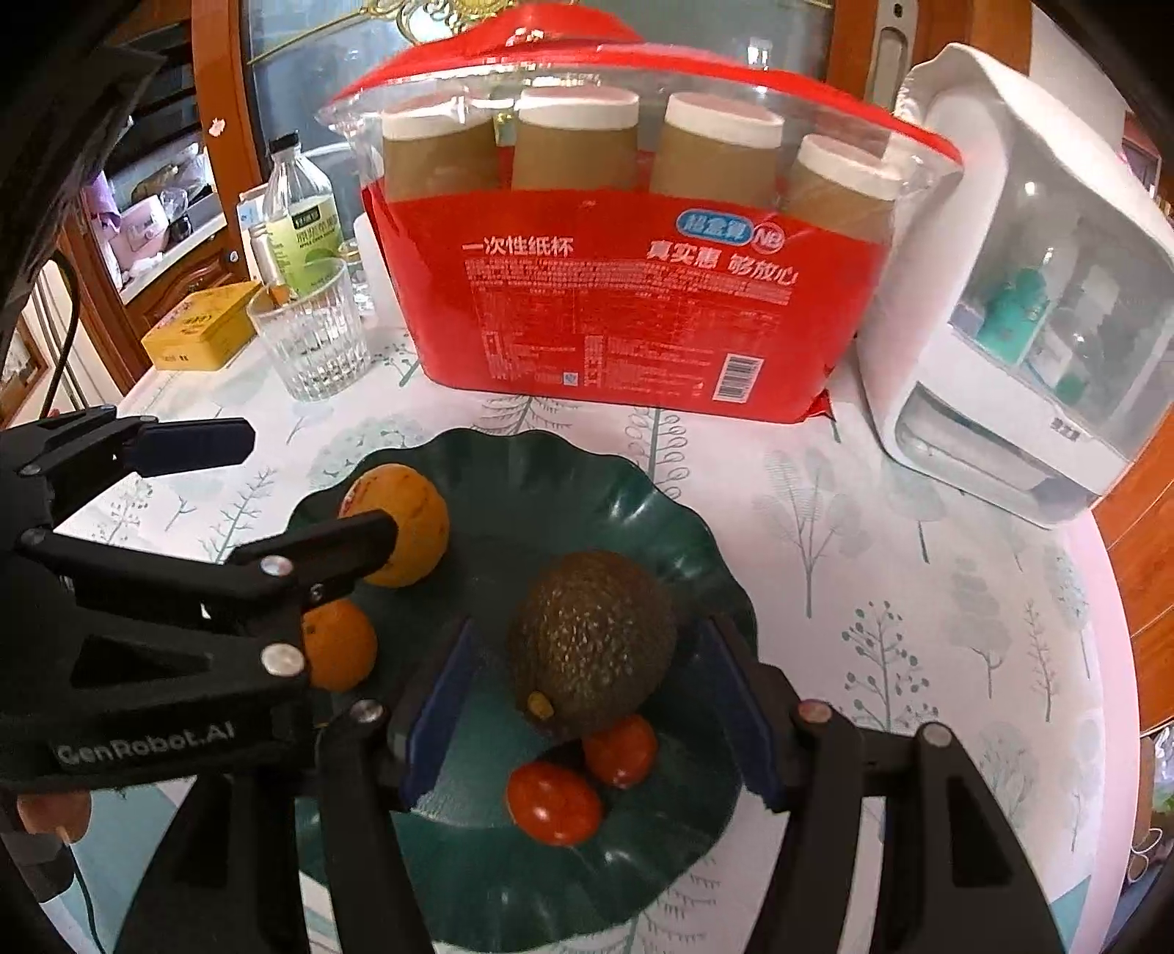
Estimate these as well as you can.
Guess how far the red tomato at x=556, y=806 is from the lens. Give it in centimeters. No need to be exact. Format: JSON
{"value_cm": 13}
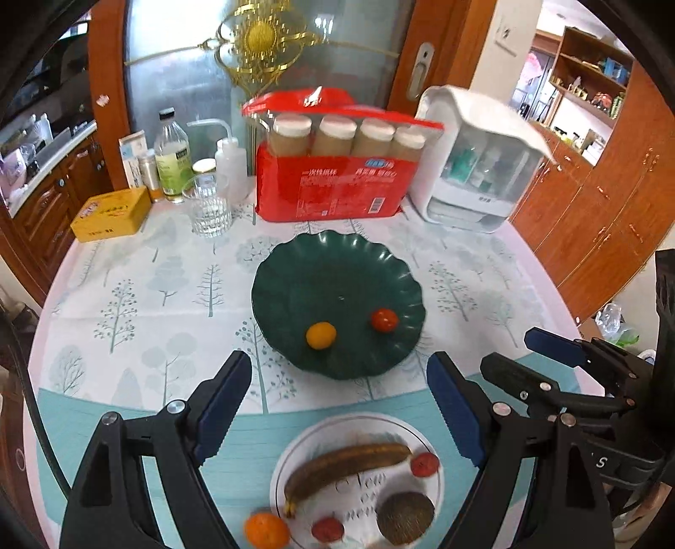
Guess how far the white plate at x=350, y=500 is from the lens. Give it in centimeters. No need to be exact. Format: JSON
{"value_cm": 21}
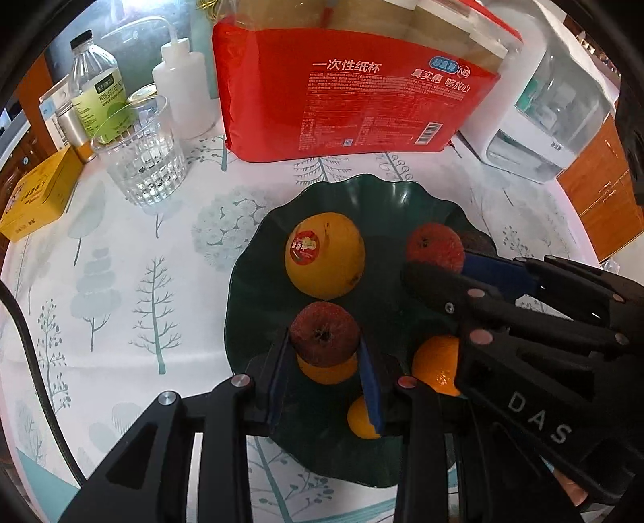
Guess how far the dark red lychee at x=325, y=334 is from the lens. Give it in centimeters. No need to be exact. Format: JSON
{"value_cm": 11}
